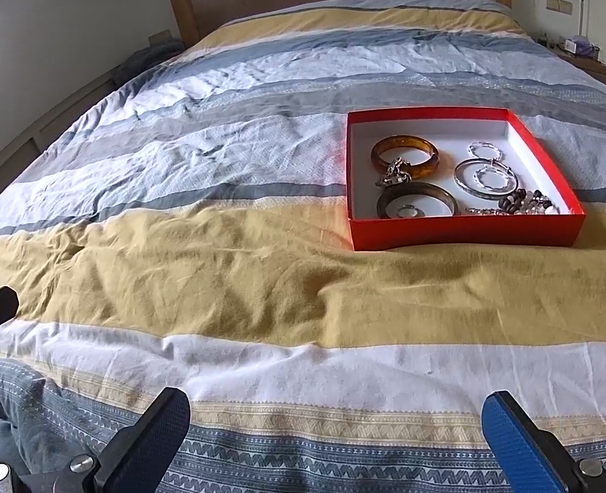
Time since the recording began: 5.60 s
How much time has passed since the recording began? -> 5.60 s have passed since the recording began.
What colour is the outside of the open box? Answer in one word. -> Red
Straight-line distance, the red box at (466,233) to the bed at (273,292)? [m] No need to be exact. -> 0.15 m
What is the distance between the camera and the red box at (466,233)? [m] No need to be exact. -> 0.24 m
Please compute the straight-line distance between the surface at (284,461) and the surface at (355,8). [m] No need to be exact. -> 1.63 m
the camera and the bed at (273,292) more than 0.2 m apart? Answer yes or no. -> Yes
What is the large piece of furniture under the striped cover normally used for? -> Sleeping or resting
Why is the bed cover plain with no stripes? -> It isn't plain; it has stripes.
